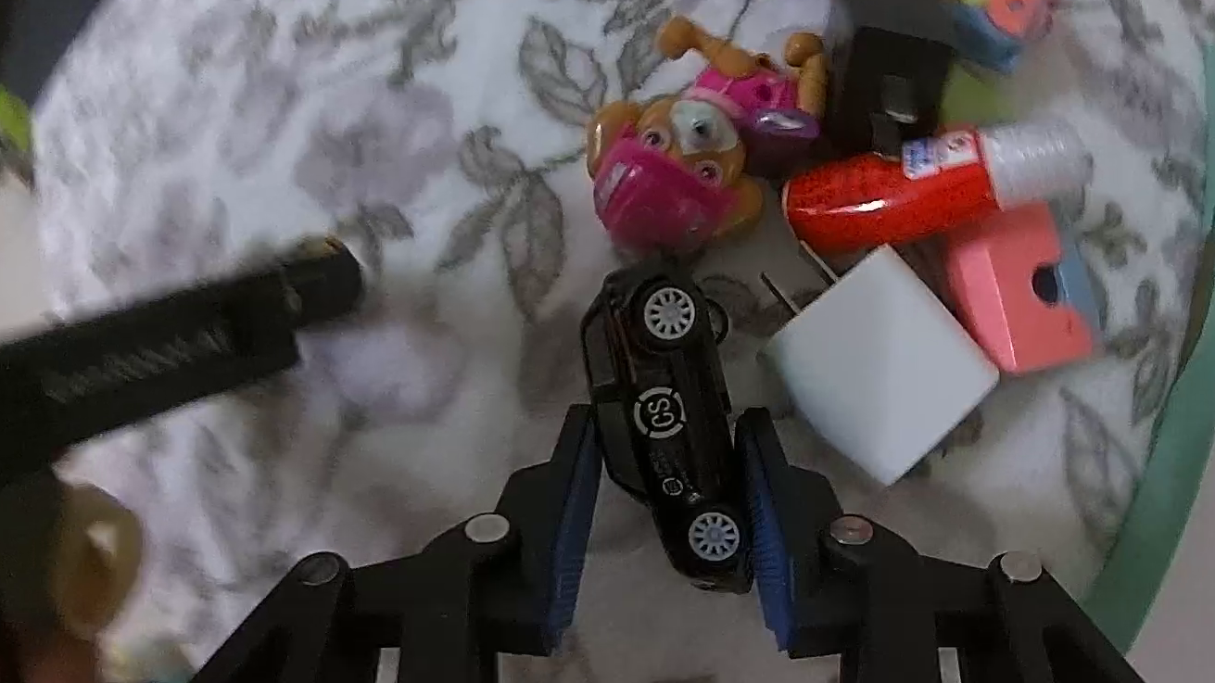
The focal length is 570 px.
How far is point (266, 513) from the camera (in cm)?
14.6
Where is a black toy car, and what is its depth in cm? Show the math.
Pixel: (649, 336)
Edges: (599, 435), (728, 422)
Size in pixels = sqrt((728 - 599)^2 + (435 - 422)^2) = 130 px
Real size: about 2.6 cm
Depth = focal length * real size / size in pixels = 570 * 2.6 / 130 = 11.4 cm
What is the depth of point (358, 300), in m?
0.149
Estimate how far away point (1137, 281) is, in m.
0.135
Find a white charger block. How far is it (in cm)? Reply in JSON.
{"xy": [875, 361], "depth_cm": 11.6}
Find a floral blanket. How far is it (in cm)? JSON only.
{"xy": [375, 39], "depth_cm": 20.6}
